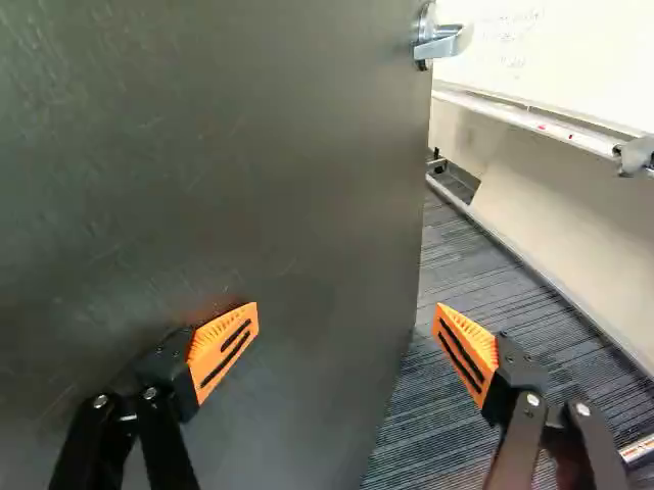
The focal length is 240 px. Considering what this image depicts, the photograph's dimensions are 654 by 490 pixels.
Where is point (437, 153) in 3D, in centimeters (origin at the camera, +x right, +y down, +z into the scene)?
(86.4, -87.0, 205.3)

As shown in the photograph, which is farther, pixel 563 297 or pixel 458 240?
pixel 458 240

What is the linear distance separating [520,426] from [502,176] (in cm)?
148.6

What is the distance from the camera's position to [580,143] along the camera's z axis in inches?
26.84

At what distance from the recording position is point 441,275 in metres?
1.26

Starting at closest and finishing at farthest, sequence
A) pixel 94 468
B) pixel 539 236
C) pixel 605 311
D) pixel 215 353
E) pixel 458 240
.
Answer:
pixel 94 468 → pixel 215 353 → pixel 605 311 → pixel 539 236 → pixel 458 240

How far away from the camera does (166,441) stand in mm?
86

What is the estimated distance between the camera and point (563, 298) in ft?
3.46

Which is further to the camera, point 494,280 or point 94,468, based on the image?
point 494,280

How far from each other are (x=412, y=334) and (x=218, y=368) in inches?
40.40

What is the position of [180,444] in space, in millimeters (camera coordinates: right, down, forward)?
(-57, 70, 87)

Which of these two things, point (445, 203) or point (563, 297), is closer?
point (563, 297)

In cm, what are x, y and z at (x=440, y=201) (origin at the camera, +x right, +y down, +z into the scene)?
(74.0, -38.4, 170.8)

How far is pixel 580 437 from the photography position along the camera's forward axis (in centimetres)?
8.5

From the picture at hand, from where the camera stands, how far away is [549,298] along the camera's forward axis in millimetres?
1066

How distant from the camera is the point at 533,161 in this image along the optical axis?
1.06 m

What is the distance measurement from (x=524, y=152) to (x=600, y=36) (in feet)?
1.78

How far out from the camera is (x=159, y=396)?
0.10m

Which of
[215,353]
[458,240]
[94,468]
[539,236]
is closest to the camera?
[94,468]

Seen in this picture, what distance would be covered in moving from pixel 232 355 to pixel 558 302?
1375mm

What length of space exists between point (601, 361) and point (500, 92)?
3.610 feet

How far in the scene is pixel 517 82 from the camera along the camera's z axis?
87.6 cm
